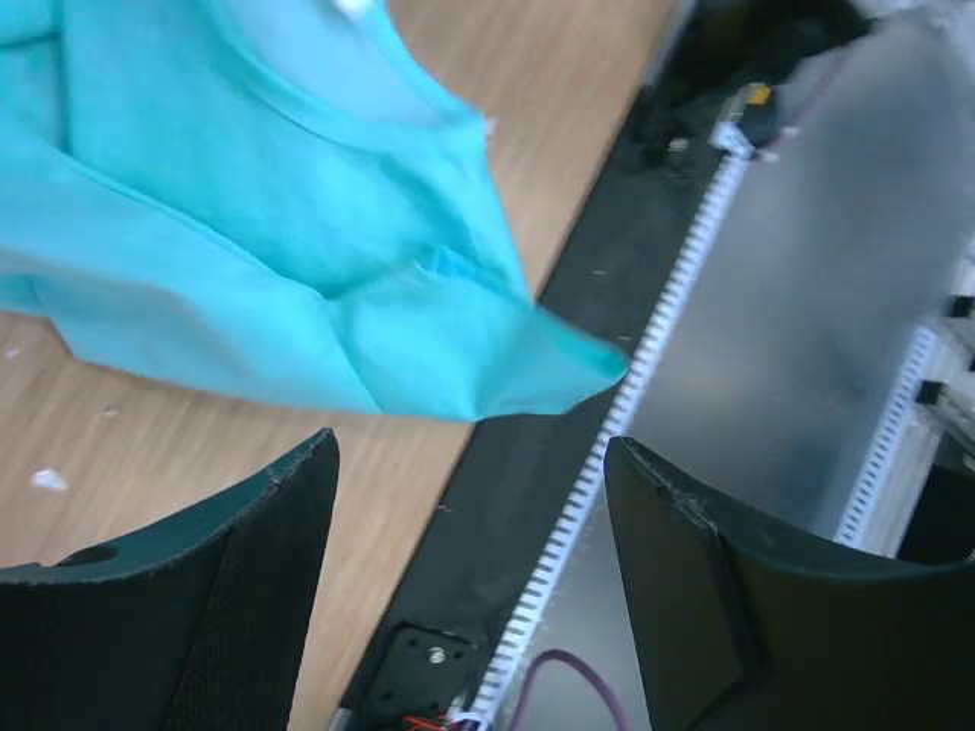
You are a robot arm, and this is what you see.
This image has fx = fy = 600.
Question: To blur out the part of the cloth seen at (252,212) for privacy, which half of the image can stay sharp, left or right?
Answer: right

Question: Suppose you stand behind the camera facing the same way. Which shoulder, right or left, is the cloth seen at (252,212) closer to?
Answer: left

